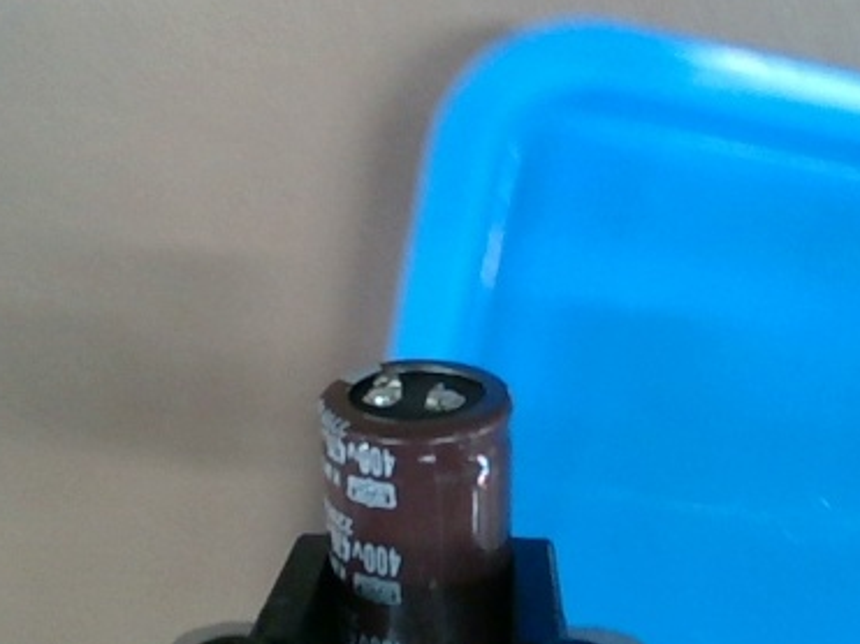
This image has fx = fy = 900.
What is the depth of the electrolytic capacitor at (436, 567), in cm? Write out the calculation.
True size ≈ 2.8 cm
Edges: (332, 567), (508, 567)
Size in pixels = 508 − 332 = 176 px
Depth = focal length × true size ÷ size in pixels = 900 × 2.8 ÷ 176 = 14.3 cm
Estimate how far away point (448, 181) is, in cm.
22.1
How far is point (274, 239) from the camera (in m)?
0.245
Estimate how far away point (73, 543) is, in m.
0.268
